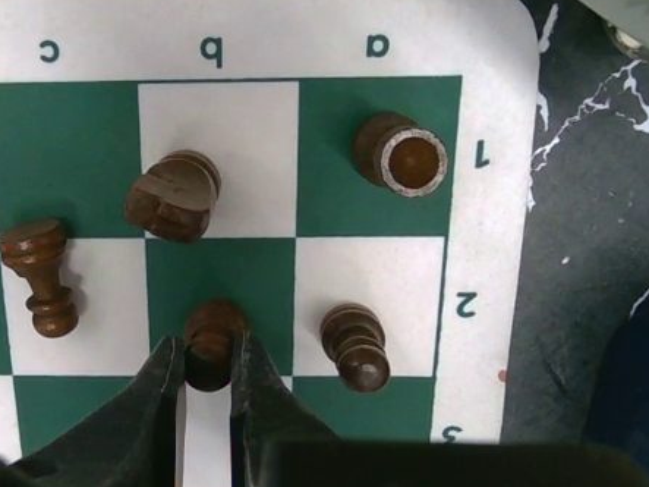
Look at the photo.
Range to point <366, 222>?

157 mm

Guess how far point <536, 55> is from the lens.

152 mm

What distance separates point <646, 209> from the camera?

164 mm

What's the depth to point <277, 323>?

161 mm

Any idea how far point <419, 74> is from point <277, 323>?

68 mm

What's the range from the camera to point <85, 21>?

140 mm

What's the distance to point <419, 74> from the camera position?

150 mm

